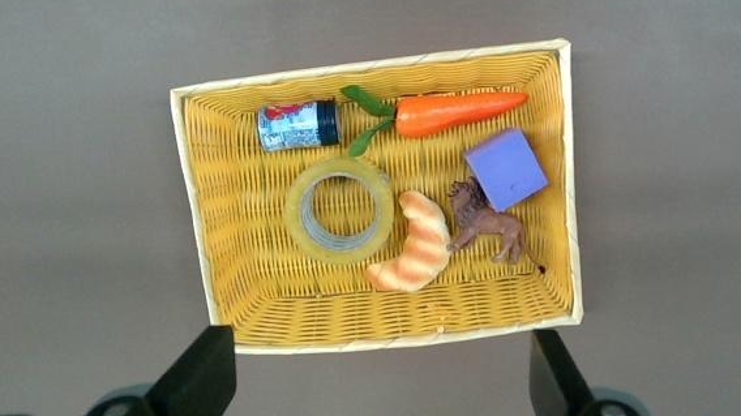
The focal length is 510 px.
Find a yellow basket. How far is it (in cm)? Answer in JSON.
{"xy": [285, 301], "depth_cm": 58.1}
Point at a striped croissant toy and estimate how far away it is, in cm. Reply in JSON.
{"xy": [424, 256], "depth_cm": 53.9}
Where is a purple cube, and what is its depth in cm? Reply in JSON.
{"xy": [502, 162], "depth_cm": 50.8}
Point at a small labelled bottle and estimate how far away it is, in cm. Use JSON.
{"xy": [303, 125], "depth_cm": 50.8}
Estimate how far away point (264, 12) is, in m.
0.546
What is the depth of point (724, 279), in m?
0.582
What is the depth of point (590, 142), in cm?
56.4
